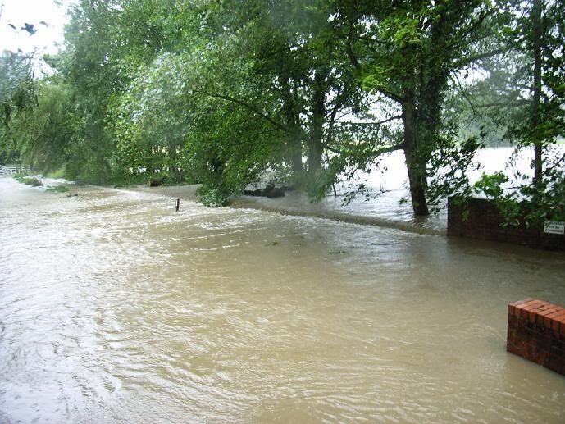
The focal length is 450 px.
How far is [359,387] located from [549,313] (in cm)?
180

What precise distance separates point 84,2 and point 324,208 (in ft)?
53.2

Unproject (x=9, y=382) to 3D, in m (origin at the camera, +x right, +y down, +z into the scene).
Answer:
(-2.59, 1.62, 4.28)

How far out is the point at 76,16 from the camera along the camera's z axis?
22041 millimetres

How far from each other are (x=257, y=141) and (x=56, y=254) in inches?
222

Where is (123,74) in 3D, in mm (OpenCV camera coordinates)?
(-6717, -5817, 19022)

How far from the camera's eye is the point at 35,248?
11076 mm

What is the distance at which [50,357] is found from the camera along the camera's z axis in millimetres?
4776

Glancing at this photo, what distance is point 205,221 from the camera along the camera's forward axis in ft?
45.9

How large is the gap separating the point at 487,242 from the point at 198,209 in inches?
422

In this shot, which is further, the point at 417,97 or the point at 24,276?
the point at 417,97

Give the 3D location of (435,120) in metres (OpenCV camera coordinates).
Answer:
(4.14, -2.46, 12.15)

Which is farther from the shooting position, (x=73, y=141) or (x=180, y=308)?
(x=73, y=141)

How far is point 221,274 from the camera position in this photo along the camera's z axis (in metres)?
7.84

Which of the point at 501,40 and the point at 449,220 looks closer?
the point at 501,40

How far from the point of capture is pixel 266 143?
12157 mm

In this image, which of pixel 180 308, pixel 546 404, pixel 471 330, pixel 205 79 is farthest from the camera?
pixel 205 79

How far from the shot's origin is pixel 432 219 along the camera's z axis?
11.8m

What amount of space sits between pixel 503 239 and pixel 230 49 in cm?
701

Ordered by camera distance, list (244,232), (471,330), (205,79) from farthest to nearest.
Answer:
(244,232), (205,79), (471,330)

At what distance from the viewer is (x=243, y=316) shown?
5.74m

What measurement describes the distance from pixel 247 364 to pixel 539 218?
4678mm

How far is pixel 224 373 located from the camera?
4.29 meters
